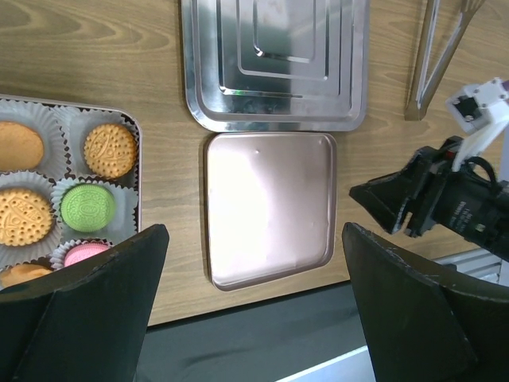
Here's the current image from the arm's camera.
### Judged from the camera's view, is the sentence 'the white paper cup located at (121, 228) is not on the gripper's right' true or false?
true

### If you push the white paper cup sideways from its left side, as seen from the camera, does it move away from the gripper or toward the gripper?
toward the gripper

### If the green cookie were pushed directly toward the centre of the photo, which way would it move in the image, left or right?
right

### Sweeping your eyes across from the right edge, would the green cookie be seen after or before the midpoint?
after

